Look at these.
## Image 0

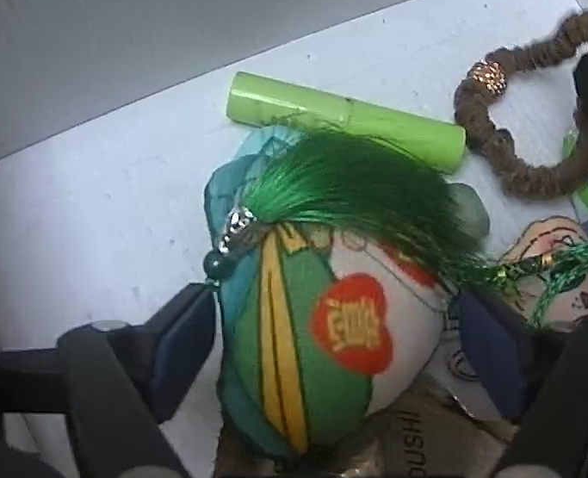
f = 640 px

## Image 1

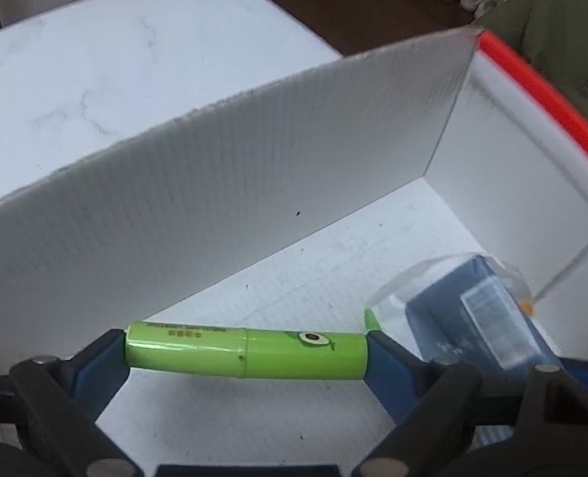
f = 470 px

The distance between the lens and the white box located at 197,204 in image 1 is 17.3cm.
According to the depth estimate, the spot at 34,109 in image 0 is 19.2cm from the camera.
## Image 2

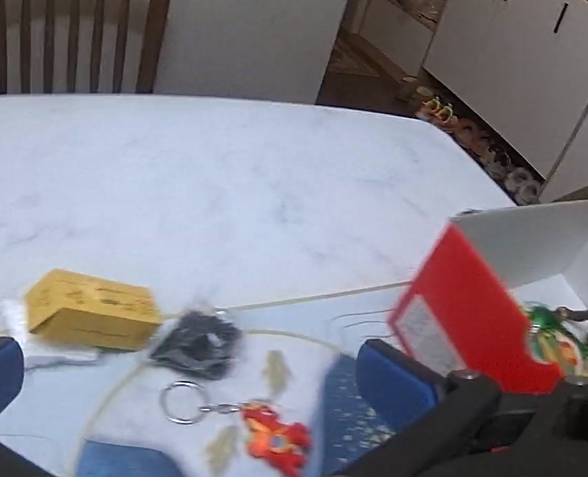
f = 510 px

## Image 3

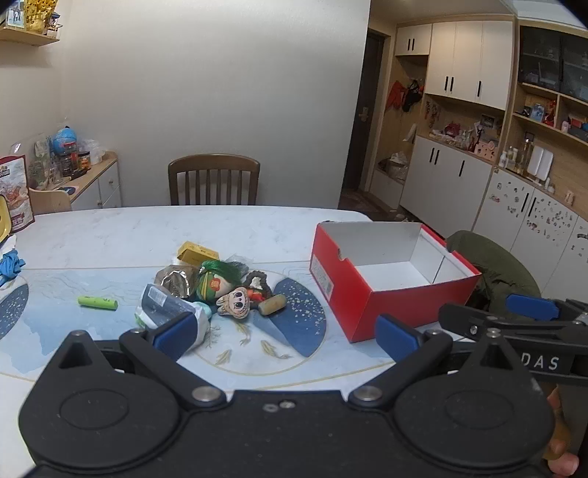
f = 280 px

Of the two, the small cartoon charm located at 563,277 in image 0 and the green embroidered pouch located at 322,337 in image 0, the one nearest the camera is the green embroidered pouch.
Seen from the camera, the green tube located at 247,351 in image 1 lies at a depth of 14.3cm.
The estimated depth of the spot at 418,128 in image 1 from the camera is 22.4cm.
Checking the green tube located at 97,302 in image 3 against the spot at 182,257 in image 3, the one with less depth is the green tube located at 97,302 in image 3.
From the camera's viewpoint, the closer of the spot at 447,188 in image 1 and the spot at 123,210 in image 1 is the spot at 123,210 in image 1.
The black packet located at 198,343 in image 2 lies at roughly 30.5cm from the camera.
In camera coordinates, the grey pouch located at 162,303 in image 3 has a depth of 35.6cm.
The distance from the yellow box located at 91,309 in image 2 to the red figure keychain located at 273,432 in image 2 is 13.0cm.
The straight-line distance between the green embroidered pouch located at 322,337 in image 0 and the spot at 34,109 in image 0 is 12.1cm.
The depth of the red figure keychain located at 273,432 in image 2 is 29.3cm.
